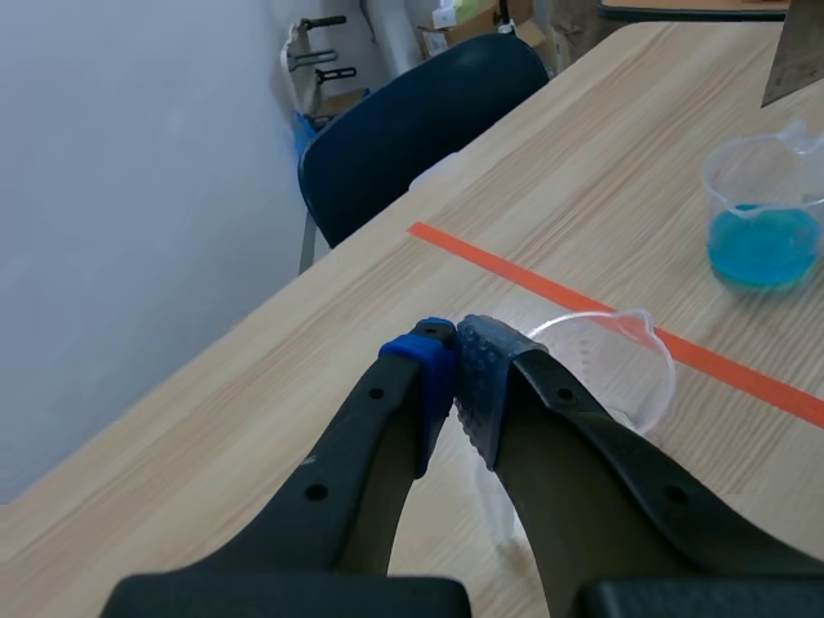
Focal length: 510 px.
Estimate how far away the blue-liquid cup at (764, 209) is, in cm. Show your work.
Real size: about 11.6 cm
Endpoints: (764, 135), (764, 287)
Size in the image = 287 - 135 = 152 px
Depth = focal length * real size / size in the image = 510 * 11.6 / 152 = 38.9 cm
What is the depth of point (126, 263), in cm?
91.2
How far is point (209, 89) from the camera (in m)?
1.440
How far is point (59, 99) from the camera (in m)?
0.861
